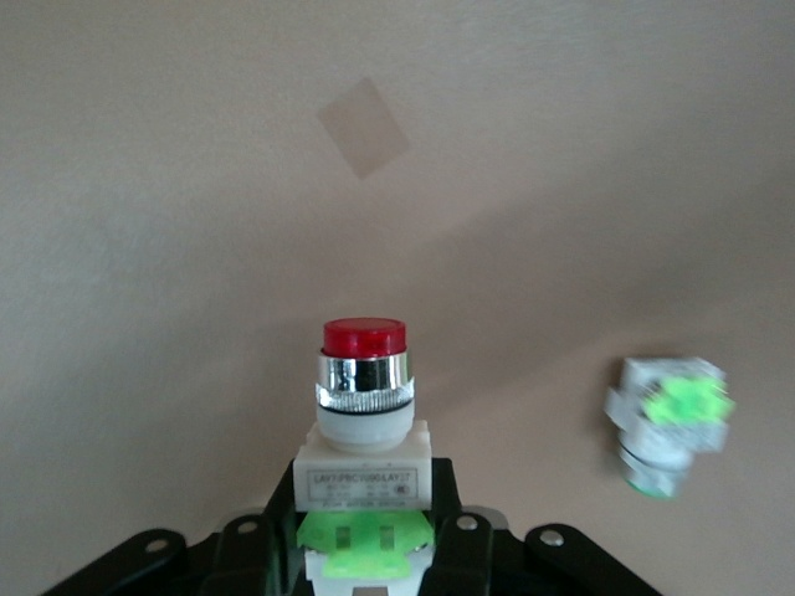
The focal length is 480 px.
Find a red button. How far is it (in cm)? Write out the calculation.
Position in the image: (349, 338)
Edges: (324, 338), (405, 338)
Span in the image = 405 - 324 = 81 px
Actual span: about 2.3 cm
Depth = focal length * actual span / span in the image = 480 * 2.3 / 81 = 13.6 cm
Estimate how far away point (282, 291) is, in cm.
19.8
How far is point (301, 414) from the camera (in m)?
0.217
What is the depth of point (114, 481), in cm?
21.9
